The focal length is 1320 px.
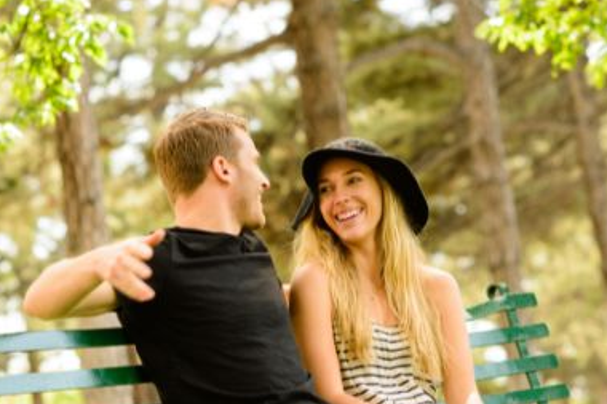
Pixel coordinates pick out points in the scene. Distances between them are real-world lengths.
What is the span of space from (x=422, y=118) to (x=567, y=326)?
1724cm

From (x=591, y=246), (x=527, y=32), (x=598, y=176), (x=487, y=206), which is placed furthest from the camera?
(x=591, y=246)

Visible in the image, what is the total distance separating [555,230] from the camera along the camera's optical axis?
26514 millimetres

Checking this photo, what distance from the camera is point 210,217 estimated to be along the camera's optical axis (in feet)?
12.9

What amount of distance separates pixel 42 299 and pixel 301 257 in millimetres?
1261

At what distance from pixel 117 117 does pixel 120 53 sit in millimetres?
5147

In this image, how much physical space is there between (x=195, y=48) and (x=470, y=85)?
6796mm

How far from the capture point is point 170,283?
147 inches

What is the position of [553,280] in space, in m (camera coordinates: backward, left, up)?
(-35.62, -6.68, -2.10)

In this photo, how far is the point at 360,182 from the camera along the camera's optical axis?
4582 mm

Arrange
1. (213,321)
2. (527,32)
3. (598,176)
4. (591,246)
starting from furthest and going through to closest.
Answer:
(591,246), (598,176), (527,32), (213,321)

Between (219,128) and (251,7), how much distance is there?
14760mm

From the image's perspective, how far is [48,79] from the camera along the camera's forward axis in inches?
271

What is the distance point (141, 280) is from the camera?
3659mm

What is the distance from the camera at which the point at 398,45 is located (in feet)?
53.2

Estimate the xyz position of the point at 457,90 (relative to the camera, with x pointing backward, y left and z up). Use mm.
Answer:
(-20882, -2407, 1746)

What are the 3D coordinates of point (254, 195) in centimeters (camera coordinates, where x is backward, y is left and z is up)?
(-399, 15, 2)

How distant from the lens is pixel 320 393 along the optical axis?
4.22 metres

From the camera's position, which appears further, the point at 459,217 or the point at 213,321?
the point at 459,217

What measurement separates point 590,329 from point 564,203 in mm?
12155

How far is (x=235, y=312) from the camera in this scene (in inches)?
150

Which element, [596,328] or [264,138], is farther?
[596,328]

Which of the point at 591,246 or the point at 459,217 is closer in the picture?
the point at 459,217
